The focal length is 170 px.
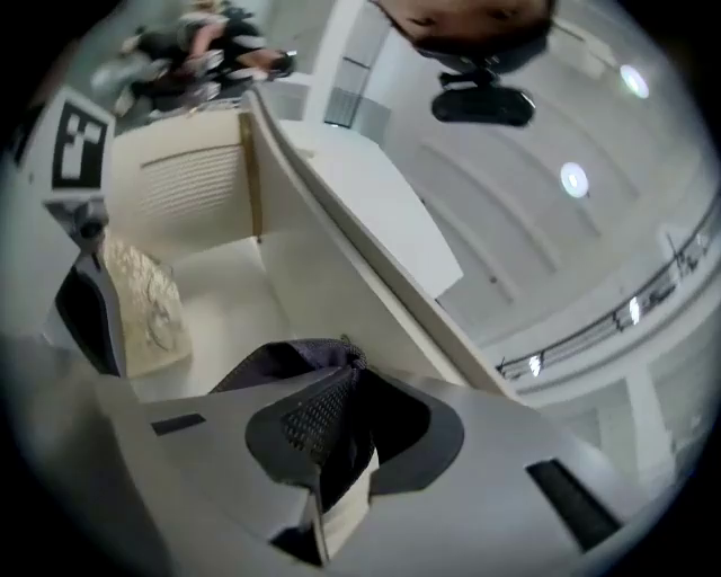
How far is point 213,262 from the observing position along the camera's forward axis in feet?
1.80

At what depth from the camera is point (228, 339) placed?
0.46 metres

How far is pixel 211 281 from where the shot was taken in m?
0.52

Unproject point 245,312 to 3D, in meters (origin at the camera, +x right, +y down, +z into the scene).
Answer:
(-0.404, 0.098, 0.520)

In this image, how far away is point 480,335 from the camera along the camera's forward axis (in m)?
4.37

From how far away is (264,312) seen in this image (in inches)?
21.40

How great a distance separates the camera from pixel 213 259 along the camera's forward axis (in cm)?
55.2

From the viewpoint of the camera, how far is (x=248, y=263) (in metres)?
0.60

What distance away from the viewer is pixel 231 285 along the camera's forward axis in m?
0.54

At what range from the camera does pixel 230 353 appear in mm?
445
